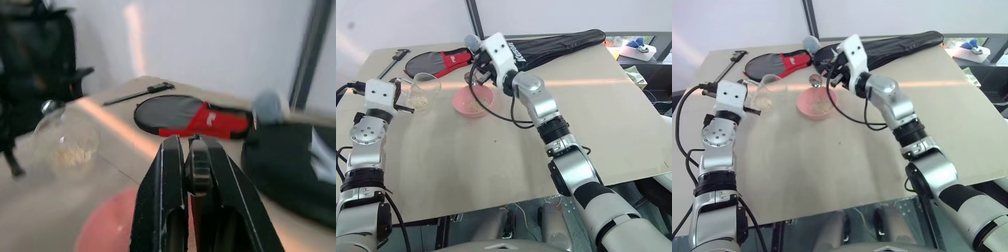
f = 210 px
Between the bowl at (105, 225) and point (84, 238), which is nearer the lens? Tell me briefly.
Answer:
Point (84, 238) is in front.
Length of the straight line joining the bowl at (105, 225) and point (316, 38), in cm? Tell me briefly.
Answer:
About 72.3 centimeters.
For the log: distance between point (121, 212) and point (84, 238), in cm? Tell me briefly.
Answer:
About 5.8 centimeters, straight-line.
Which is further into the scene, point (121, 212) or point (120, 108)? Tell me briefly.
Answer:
Point (120, 108) lies farther out.
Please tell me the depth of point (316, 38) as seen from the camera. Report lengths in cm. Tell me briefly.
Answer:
Somewhere near 59.2 centimeters.
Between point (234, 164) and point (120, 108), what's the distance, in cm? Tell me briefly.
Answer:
approx 54.4 centimeters
